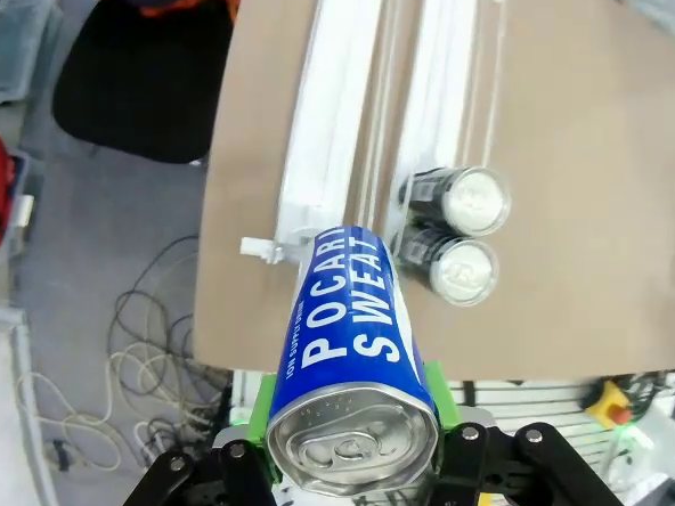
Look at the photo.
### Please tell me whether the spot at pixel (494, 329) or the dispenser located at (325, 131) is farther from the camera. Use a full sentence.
Seen from the camera, of the spot at pixel (494, 329) and the dispenser located at (325, 131) the further one is the spot at pixel (494, 329).

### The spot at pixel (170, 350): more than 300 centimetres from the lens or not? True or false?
false

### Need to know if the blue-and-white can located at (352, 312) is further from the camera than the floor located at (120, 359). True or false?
false

